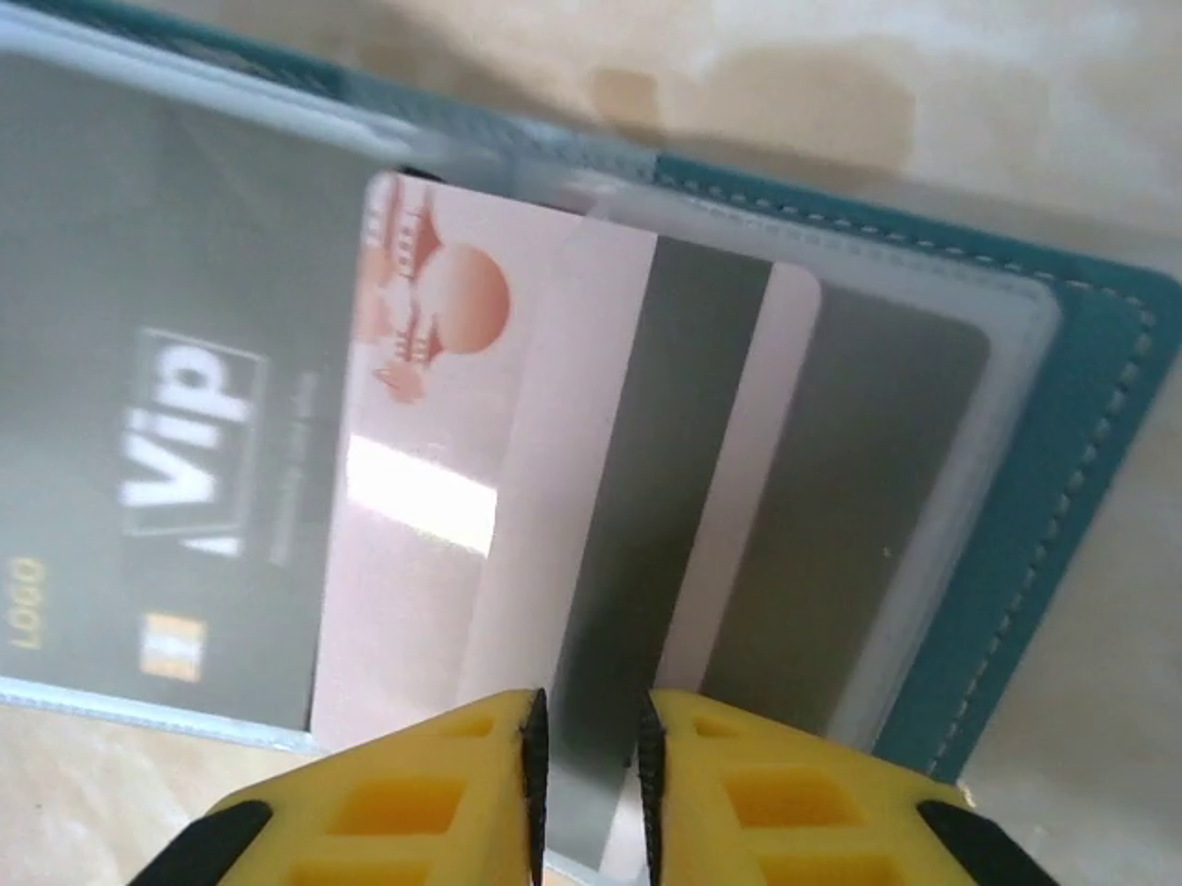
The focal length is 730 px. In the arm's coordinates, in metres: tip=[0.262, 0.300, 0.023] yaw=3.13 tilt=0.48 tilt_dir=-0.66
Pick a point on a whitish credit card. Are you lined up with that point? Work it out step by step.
Whitish credit card: pixel (479, 460)
Going straight down, the gripper lands at: (601, 718)
Offset right in the picture: about -0.014 m
Offset up in the picture: about 0.034 m
Picture right, in the arm's axes = (cos(yaw), sin(yaw)) = (cos(3.13), sin(3.13)) = (-1.000, 0.012)
Picture up, in the arm's axes = (-sin(yaw), cos(yaw)) = (-0.012, -1.000)
Move = offset right * picture right + offset up * picture up = -0.014 * (-1.000, 0.012) + 0.034 * (-0.012, -1.000) = (0.014, -0.034) m
Goal = tip + move = (0.262, 0.300) + (0.014, -0.034) = (0.276, 0.266) m
Length of the move = sqrt(0.014^2 + (-0.034)^2) = 0.037 m
Lined up (within 0.02 m)? 0.037 >= 0.02, so no
